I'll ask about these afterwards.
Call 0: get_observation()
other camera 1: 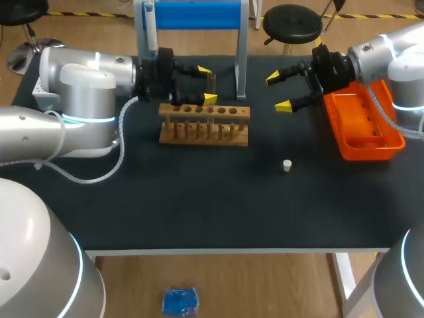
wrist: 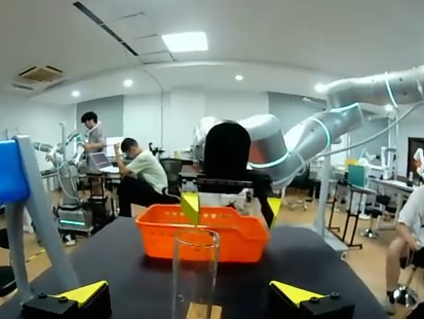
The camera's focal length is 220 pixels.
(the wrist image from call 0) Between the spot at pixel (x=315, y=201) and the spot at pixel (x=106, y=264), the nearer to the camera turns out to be the spot at pixel (x=106, y=264).
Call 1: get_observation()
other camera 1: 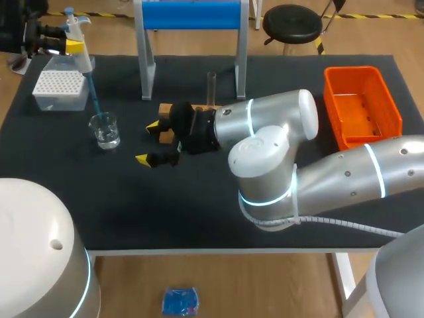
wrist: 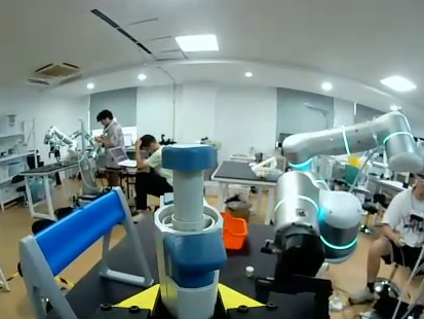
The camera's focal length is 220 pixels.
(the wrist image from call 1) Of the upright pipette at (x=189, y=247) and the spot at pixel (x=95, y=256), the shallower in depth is the upright pipette at (x=189, y=247).
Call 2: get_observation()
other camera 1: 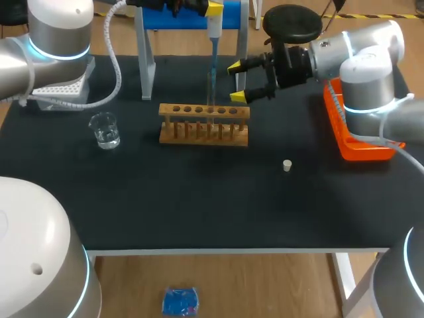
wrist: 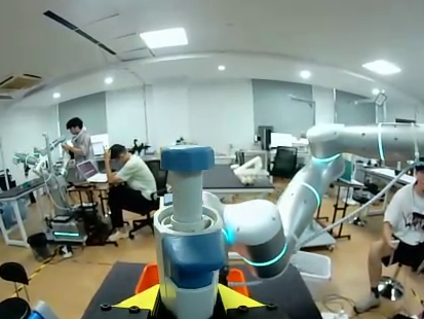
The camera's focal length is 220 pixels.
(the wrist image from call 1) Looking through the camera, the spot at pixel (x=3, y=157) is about 9.3 feet away.
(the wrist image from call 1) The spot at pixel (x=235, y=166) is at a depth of 9.1 feet.
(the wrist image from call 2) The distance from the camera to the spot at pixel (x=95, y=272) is 5.5 feet.
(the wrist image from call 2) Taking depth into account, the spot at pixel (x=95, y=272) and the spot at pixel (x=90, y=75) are 11.3 feet apart.
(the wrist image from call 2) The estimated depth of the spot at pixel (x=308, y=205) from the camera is 1.6 feet.
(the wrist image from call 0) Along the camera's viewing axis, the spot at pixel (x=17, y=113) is 11.1 feet out.
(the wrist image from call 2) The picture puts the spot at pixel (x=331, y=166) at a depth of 1.9 feet.
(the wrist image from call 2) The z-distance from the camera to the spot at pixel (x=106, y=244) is 7.3 feet.
